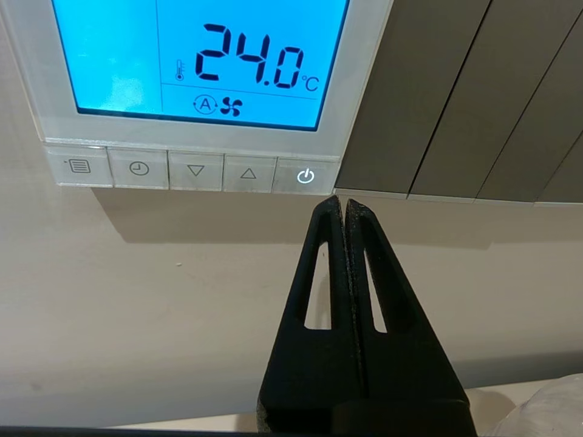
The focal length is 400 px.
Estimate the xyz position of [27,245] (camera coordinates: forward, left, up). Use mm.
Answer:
(161, 105, -11)

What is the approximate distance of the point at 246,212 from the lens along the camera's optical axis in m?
0.16

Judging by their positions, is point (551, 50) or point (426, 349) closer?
point (426, 349)

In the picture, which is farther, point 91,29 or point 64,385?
point 64,385

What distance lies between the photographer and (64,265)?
171 millimetres

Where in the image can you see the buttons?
(195,170)

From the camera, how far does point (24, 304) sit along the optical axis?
0.611 ft

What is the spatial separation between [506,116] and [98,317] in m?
0.20

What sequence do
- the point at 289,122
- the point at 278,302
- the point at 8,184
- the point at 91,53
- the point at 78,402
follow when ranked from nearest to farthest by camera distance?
the point at 91,53, the point at 289,122, the point at 8,184, the point at 278,302, the point at 78,402

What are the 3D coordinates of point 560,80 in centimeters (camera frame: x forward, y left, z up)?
(12.2, -8.7, 4.5)

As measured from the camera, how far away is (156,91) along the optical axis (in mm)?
107

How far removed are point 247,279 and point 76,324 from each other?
0.295 ft

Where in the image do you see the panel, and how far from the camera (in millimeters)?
(43, 91), 103 millimeters

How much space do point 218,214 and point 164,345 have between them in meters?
0.10

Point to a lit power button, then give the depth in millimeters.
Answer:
(305, 177), 132 millimeters

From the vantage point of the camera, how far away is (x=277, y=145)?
0.403 feet

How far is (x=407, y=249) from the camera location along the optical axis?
0.19m

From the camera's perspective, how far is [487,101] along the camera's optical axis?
12.4 cm

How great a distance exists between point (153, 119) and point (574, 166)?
0.505 ft

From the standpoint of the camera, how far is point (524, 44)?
113 millimetres
